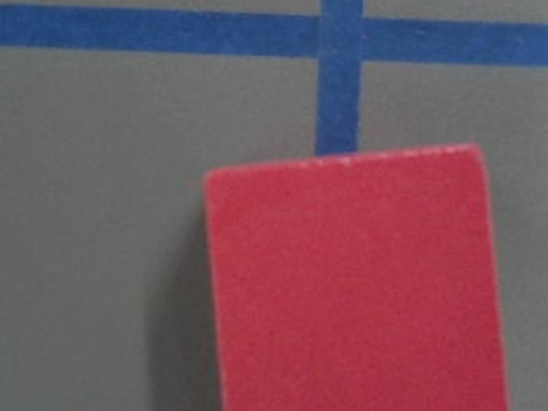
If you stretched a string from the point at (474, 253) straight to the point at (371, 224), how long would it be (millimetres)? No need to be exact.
18 mm
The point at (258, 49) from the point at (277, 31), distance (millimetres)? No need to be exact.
6 mm
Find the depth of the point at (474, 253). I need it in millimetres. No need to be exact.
135 mm
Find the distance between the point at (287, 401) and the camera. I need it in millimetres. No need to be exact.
138 mm
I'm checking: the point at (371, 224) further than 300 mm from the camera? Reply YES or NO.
NO
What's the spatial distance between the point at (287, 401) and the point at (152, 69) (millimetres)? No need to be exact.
85 mm
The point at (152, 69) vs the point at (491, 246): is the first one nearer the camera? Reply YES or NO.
NO
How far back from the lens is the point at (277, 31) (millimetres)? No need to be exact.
180 mm
